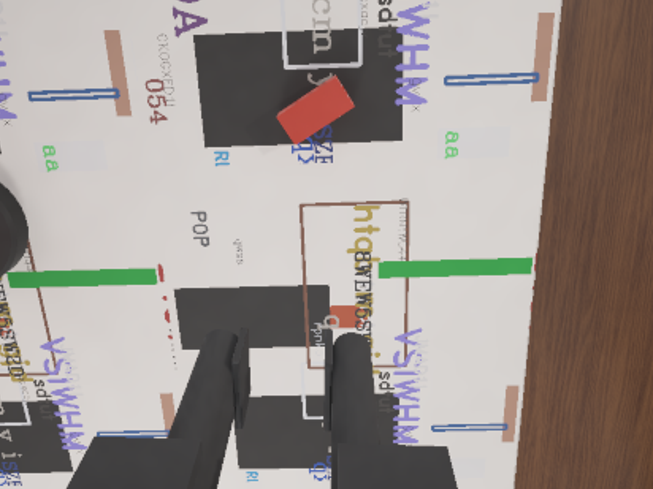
Measured from the camera, the farther of point (45, 73) and point (378, 352) is point (378, 352).
From the viewpoint of this photo, the block at (316, 109) is 38.1 cm away.
The distance from the camera to point (2, 64) is 39.0 cm.
